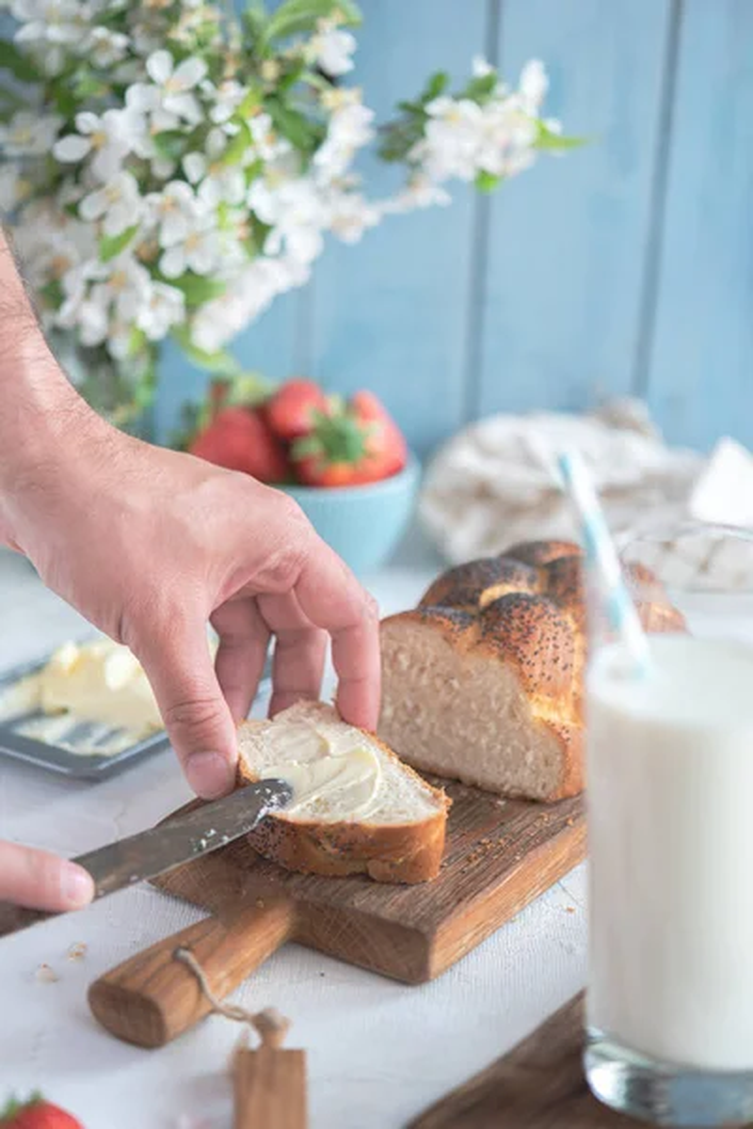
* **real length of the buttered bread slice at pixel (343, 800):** 10.9 cm
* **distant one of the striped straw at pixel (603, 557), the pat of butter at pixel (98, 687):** the pat of butter
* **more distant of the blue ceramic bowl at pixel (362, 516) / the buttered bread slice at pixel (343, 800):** the blue ceramic bowl
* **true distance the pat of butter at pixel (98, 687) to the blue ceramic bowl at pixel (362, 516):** 31.7 cm
